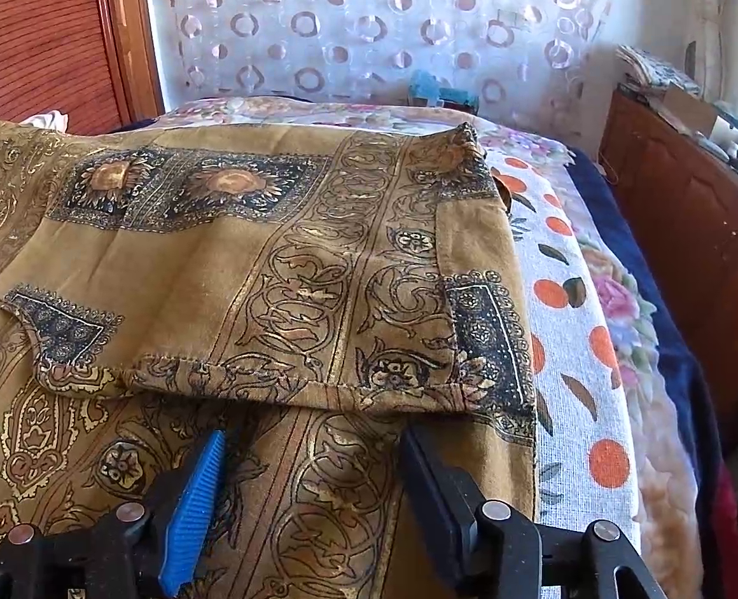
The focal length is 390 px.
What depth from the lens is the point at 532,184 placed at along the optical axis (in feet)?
1.021

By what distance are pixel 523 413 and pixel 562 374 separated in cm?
7.2

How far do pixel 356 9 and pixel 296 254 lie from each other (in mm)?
1901

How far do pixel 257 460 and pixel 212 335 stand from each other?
5.4cm

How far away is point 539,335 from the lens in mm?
193

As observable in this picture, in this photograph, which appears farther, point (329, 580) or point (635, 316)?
point (635, 316)

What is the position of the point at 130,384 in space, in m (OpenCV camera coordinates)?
(-0.091, 0.032, 0.131)

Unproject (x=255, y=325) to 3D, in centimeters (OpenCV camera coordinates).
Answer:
(-4.3, 1.0, 14.7)

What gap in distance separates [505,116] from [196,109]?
55.16 inches

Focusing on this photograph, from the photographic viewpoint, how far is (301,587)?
0.289ft

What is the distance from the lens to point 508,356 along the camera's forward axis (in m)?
0.137

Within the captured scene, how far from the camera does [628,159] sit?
1432 mm

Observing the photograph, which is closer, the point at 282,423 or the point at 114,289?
the point at 282,423

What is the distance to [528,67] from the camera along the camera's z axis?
60.97 inches

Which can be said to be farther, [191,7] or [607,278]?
[191,7]

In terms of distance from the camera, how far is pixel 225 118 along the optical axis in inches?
45.73

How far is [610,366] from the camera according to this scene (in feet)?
0.601
